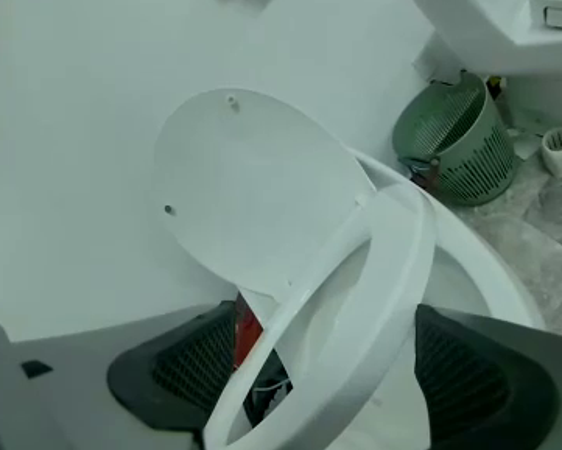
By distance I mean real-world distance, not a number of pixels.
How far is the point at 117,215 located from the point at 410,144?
3.702ft

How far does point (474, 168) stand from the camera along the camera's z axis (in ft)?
1.579

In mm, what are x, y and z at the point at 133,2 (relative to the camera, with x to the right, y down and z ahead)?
(-486, -643, 482)

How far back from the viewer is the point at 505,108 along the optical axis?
0.583m

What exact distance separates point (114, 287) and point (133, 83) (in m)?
0.711

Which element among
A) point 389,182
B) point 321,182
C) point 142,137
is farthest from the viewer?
point 142,137

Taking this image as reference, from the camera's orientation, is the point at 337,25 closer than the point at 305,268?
No

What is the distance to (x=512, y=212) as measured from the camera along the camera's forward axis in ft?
1.593

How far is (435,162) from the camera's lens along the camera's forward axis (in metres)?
0.486

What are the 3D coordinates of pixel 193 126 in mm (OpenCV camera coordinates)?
(-167, -178, 410)

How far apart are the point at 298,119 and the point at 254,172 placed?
0.127m

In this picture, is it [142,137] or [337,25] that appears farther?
[142,137]

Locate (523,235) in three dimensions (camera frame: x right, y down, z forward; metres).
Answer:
(0.643, 0.055, 0.438)

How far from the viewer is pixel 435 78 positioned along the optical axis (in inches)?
24.02

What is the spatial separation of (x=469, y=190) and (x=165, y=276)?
1178 mm

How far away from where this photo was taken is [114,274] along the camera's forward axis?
85.2 cm

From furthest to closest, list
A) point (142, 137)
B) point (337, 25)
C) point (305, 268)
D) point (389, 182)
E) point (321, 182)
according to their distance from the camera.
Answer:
1. point (142, 137)
2. point (337, 25)
3. point (305, 268)
4. point (321, 182)
5. point (389, 182)

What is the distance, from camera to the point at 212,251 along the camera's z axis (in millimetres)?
499

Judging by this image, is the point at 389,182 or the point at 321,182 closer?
the point at 389,182

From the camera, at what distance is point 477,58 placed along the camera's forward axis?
381 mm

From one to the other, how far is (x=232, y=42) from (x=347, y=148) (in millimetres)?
514

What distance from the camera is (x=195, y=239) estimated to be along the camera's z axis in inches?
19.42

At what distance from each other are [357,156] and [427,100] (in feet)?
1.794
